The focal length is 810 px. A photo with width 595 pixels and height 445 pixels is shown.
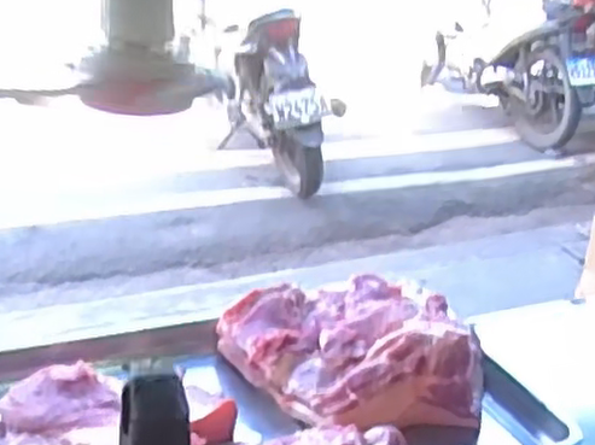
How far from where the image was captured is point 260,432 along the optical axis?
0.918m

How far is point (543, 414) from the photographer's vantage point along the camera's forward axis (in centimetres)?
85.6

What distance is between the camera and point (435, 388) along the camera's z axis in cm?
86.7

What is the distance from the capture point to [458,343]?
871mm

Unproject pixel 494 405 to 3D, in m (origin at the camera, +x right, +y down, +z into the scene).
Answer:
(0.232, 0.217, 0.927)

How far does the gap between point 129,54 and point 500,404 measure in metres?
0.578

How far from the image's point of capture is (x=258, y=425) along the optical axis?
92.5 cm

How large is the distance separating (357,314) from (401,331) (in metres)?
0.081

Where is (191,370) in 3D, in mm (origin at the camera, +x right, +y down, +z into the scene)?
(-123, 180, 1004)

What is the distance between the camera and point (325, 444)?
2.583 feet

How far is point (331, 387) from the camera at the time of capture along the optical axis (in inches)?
34.02

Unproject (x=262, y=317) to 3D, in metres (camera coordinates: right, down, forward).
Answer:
(-0.037, 0.112, 0.965)

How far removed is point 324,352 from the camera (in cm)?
90.6

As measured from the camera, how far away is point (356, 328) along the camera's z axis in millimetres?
914
